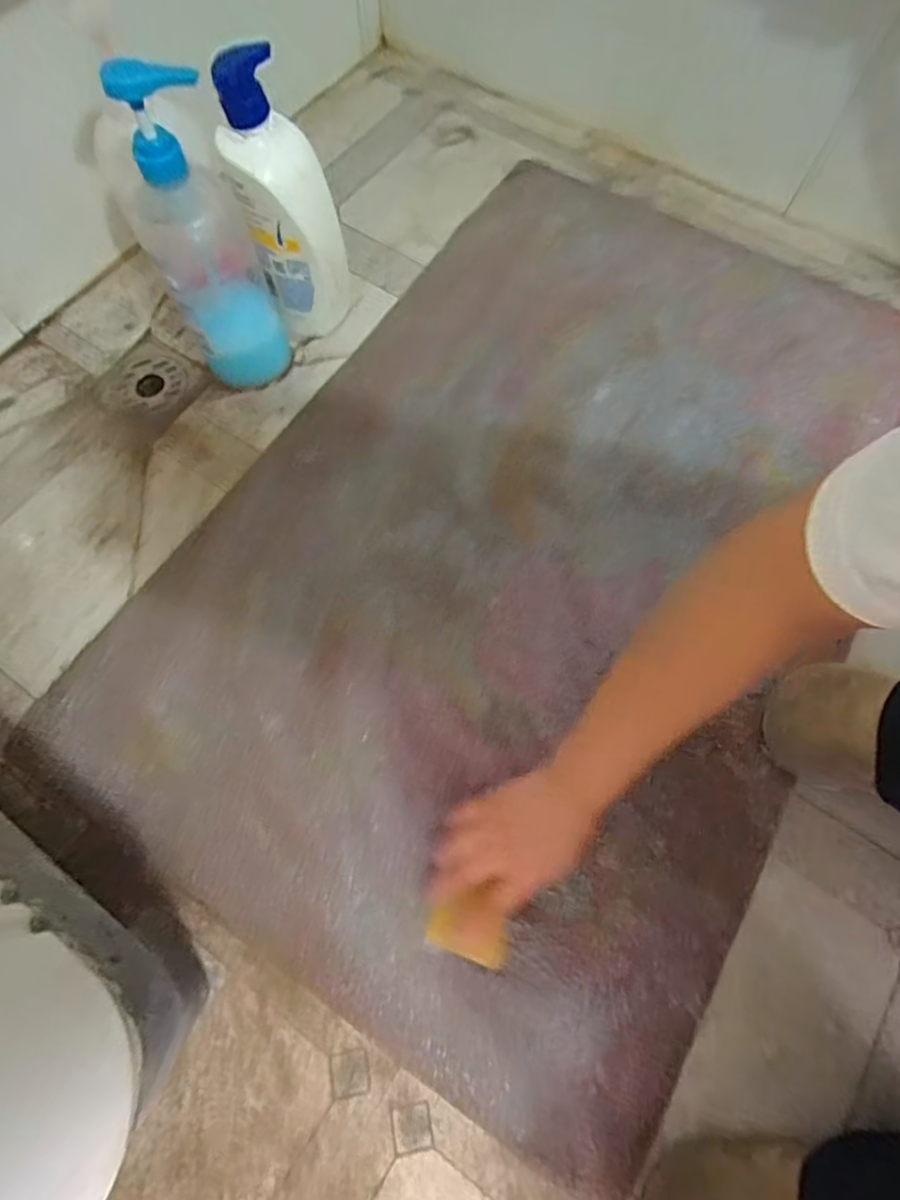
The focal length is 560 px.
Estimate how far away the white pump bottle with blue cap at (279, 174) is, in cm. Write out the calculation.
Endpoints: (223, 49), (336, 329)
Actual size ≈ 28.3 cm
Apparent size = sqrt((336 - 223)^2 + (329 - 49)^2) = 302 px
Distance = focal length * actual size / apparent size = 560 * 28.3 / 302 = 52.5 cm
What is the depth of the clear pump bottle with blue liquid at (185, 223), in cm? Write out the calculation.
Endpoints: (132, 58), (247, 388)
Actual size ≈ 30.9 cm
Apparent size = sqrt((247 - 132)^2 + (388 - 58)^2) = 349 px
Distance = focal length * actual size / apparent size = 560 * 30.9 / 349 = 49.6 cm
